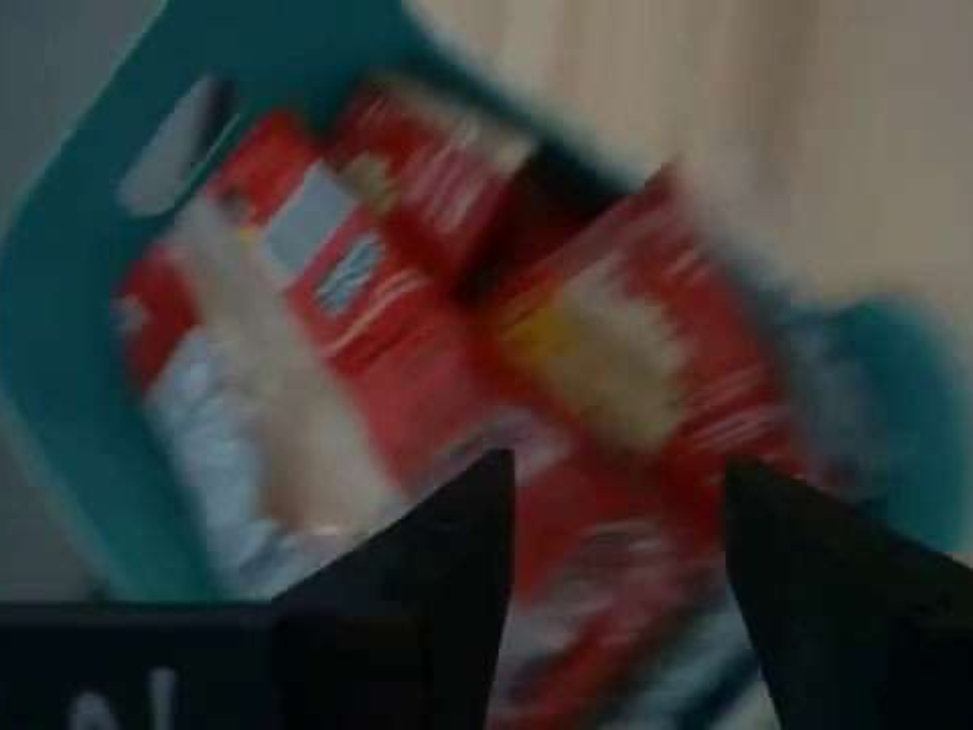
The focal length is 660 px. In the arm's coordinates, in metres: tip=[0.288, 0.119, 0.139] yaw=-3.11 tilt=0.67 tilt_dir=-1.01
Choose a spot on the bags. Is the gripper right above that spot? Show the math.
Bags: pixel (422, 305)
Where the gripper would land: (687, 494)
Error right in the image: about -0.057 m
Error up in the image: about 0.045 m
Image right, in the arm's axes = (cos(yaw), sin(yaw)) = (cos(-3.11), sin(-3.11)) = (-1.000, -0.032)
Image up, in the arm's axes = (-sin(yaw), cos(yaw)) = (0.032, -1.000)
Move = error right * image right + error up * image up = -0.057 * (-1.000, -0.032) + 0.045 * (0.032, -1.000) = (0.058, -0.043) m
New position = tip + move = (0.288, 0.119) + (0.058, -0.043) = (0.346, 0.076) m
Length of the move = sqrt(0.058^2 + (-0.043)^2) = 0.072 m
Lined up (within 0.02 m)? 0.072 >= 0.02, so no
